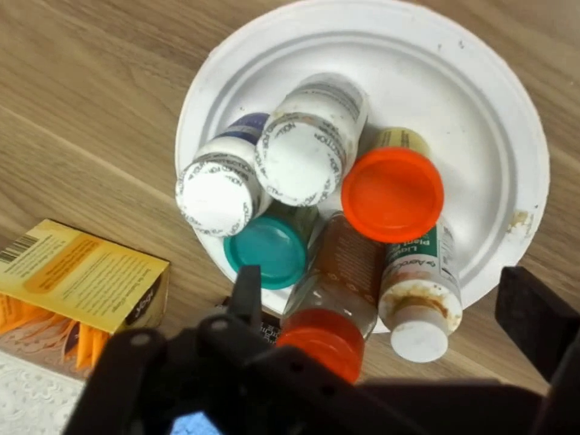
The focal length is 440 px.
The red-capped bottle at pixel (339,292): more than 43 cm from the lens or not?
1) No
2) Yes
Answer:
1)
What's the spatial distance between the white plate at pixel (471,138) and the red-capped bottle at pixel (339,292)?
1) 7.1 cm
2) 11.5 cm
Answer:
2)
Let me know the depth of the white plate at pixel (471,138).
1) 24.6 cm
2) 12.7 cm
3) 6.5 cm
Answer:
1)
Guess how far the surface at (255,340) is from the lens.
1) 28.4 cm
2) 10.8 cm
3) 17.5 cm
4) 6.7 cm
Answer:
2)
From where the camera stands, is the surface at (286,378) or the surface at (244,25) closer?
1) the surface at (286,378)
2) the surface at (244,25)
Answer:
1)
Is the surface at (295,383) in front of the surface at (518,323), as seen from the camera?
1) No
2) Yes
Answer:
2)
